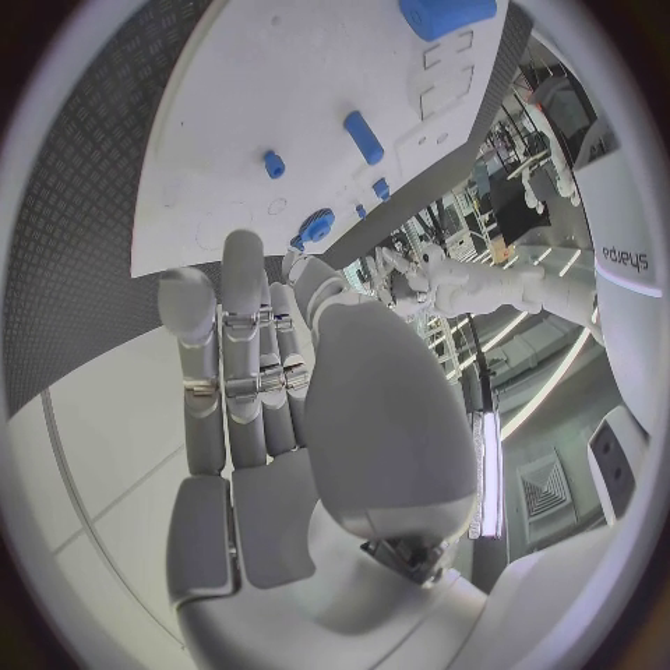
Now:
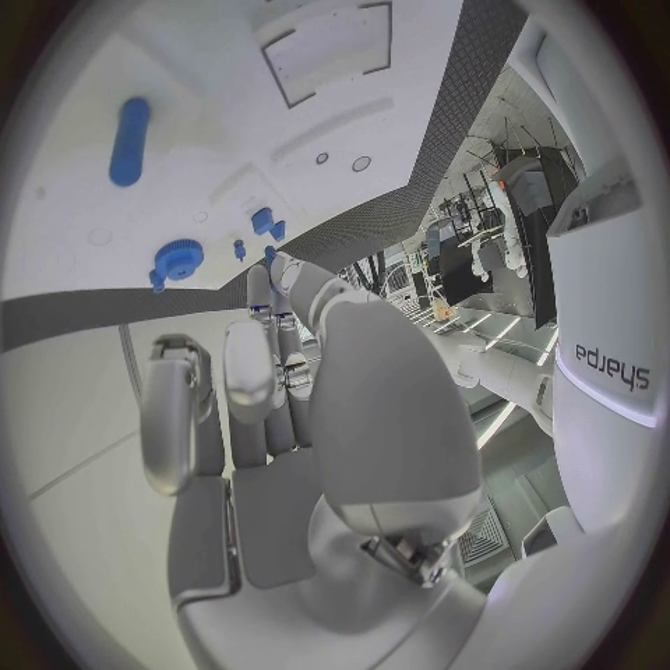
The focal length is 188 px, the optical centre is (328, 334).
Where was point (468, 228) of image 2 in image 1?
[514, 157]
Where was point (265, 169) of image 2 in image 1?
[390, 152]
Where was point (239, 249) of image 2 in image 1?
[361, 211]
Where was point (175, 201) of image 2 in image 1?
[332, 178]
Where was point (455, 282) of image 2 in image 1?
[510, 218]
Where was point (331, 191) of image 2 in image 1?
[421, 159]
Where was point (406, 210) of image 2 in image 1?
[466, 159]
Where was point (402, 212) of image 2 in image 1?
[462, 162]
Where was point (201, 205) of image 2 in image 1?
[346, 181]
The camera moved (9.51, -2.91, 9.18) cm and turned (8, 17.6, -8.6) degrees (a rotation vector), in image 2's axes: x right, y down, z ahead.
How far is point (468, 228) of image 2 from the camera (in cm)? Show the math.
Match in image 1: (514, 157)
Lens distortion: too large to triangulate
Estimated depth: about 183.3 cm
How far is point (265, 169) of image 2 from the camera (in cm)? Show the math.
Match in image 1: (390, 152)
Lens distortion: too large to triangulate
Estimated depth: about 13.8 cm
